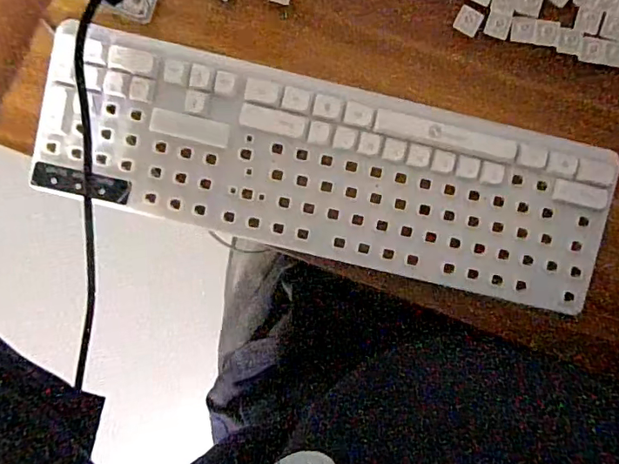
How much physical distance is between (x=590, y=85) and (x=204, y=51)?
0.28m

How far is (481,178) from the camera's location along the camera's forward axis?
1.145ft

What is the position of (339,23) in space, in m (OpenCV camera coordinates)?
(0.024, -0.156, 0.364)

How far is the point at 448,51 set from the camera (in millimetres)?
355

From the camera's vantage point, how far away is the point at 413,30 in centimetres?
35.6

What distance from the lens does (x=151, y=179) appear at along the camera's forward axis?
1.225 ft

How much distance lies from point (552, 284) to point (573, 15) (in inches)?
7.70

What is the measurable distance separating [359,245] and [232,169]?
11.0 cm

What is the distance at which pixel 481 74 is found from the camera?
1.162 feet

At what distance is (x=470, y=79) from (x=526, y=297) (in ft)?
0.55

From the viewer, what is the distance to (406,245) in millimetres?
359

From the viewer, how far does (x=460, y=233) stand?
0.35 metres

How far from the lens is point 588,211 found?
34.2cm

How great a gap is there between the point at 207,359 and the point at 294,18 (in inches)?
14.16

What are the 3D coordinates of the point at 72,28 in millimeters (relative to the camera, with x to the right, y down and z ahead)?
(-166, -144, 364)

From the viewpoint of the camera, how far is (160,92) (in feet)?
1.20

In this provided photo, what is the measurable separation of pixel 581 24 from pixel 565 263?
0.568 feet

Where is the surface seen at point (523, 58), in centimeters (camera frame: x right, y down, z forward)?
(15.8, -12.7, 34.6)
